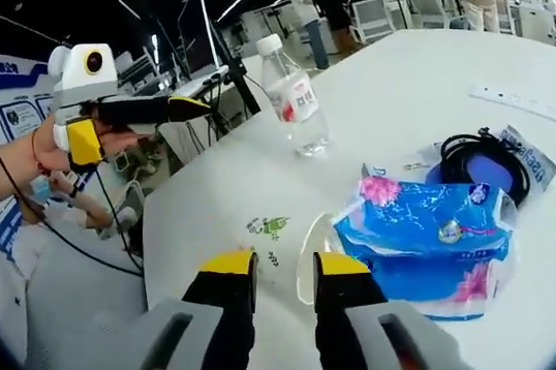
Operator: If depth keying removed only the more distant of the bottle seen at x=285, y=81 and the blue tissue pack seen at x=432, y=241, would the blue tissue pack seen at x=432, y=241 stay in the picture?
Robot: yes
Operator: To guide a person at the camera from the bottle seen at x=285, y=81 to the blue tissue pack seen at x=432, y=241, do I say go left or right?
Robot: right
Operator: From the camera's view, which side of the blue tissue pack seen at x=432, y=241 should I push, right or left, to slide it away from the bottle seen at x=285, y=81?
Robot: left
Operator: Moving straight at a fixed speed, which of the blue tissue pack seen at x=432, y=241 or the bottle seen at x=285, y=81 would take the camera fewer seconds to touch?
Robot: the blue tissue pack
Operator: Treating the picture as a map oriented with north at the top, which is further south: the bottle seen at x=285, y=81 or the blue tissue pack seen at x=432, y=241?
Robot: the blue tissue pack
